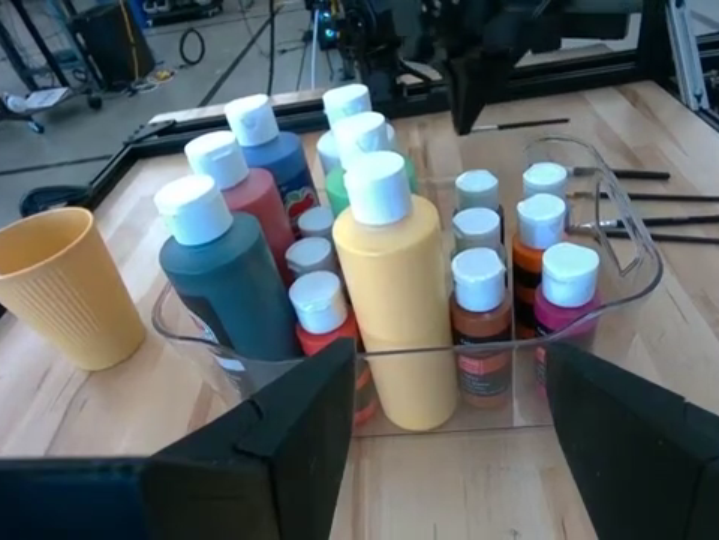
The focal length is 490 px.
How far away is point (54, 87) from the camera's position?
3.915 meters

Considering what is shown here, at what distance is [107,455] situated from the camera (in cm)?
33.0

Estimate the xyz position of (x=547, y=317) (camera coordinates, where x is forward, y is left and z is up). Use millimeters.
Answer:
(238, -96, -24)

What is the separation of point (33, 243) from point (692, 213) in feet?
1.711

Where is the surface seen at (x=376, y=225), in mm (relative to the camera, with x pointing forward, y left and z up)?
(210, -8, 19)

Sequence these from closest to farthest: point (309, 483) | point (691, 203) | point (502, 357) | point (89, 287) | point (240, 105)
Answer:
point (309, 483)
point (502, 357)
point (240, 105)
point (89, 287)
point (691, 203)

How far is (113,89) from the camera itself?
397.9 centimetres

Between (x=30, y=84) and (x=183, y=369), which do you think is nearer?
(x=183, y=369)

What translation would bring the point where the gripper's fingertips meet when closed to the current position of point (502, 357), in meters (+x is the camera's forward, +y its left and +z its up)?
(0.123, -0.049, -0.023)

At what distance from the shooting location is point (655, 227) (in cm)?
38.6

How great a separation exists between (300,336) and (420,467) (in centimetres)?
10.2

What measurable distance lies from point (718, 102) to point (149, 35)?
5250mm

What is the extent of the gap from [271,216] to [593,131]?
429 mm

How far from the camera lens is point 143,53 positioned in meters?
3.957

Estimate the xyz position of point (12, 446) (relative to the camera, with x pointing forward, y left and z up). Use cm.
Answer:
(35.3, 23.6, -12.1)

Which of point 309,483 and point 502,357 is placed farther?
point 502,357

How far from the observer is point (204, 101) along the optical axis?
11.481 ft

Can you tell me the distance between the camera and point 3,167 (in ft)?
10.753

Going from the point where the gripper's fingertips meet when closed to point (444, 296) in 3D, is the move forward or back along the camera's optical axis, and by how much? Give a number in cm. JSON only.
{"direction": "forward", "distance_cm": 13.0}

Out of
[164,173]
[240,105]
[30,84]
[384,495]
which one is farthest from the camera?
[30,84]

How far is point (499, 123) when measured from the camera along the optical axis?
0.596 metres

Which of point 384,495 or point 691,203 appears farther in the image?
point 691,203

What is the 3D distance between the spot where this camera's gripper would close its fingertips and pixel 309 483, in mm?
45

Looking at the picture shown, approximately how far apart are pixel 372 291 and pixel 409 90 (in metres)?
0.547

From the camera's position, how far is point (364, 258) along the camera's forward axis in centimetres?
20.8

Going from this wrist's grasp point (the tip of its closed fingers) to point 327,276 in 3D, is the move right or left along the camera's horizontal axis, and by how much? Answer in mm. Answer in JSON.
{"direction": "left", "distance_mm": 37}

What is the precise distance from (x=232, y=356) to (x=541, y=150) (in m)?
0.421
